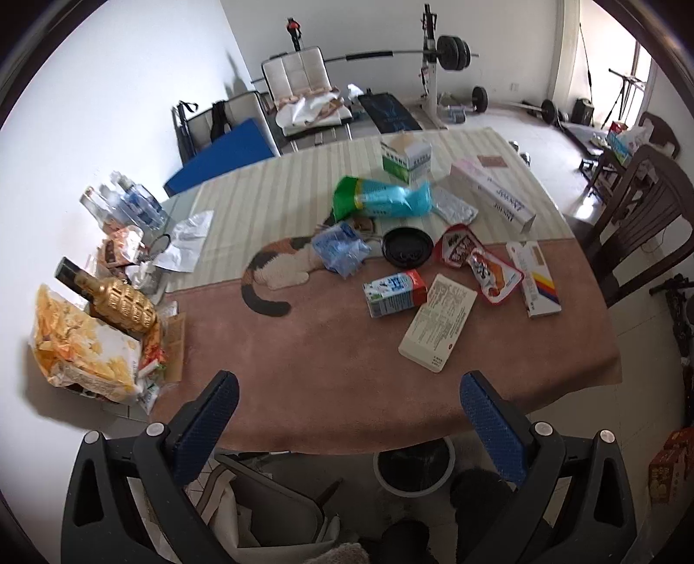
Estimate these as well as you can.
From where the picture was taken, the spot at pixel (447,413) is about 11.6 in away.
The spot at pixel (384,246) is at a depth of 16.0 in.
Relative to the camera, the spot at pixel (150,214) sits at a depth of 20.8 in.
From the lens, the spot at pixel (567,303) is about 13.1 in away.
Seen from the camera, the spot at pixel (508,356) lies at a depth of 12.4 in.
The spot at pixel (384,246) and the spot at pixel (232,443) are 14.5 in apart.
Along the camera's viewing axis, the spot at pixel (153,401) is 13.5 in out.
